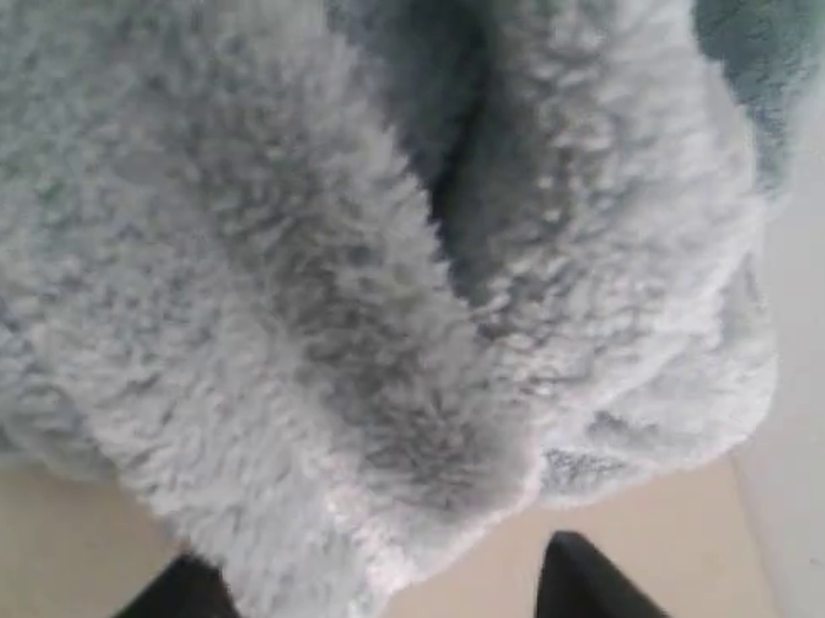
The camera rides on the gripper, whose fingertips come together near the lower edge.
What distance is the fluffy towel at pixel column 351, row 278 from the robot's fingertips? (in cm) 5.1
